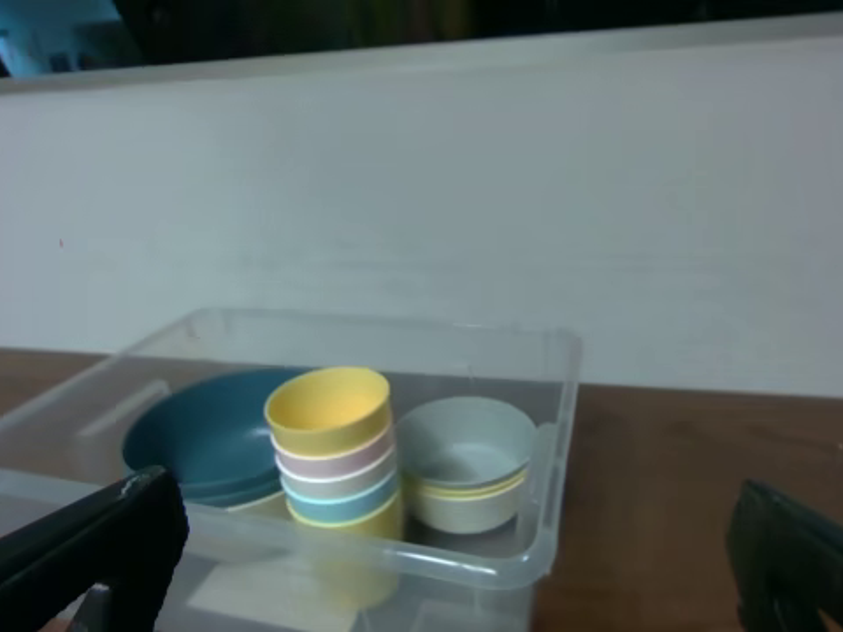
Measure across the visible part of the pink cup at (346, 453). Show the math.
Actual span ≈ 6.5 cm
Opposite edges: (278, 463), (391, 447)
Span in pixels = √((391 - 278)² + (463 - 447)²) = 114 px
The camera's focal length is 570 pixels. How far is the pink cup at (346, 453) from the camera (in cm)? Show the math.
Distance from the camera = focal length · actual span / span in pixels = 570 · 6.5 / 114 = 32.5 cm
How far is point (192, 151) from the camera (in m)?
0.67
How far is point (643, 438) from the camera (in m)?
0.56
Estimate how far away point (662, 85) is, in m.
0.53
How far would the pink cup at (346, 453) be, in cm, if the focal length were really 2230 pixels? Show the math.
Distance from the camera = focal length · actual span / span in pixels = 2230 · 6.5 / 114 = 127.1 cm
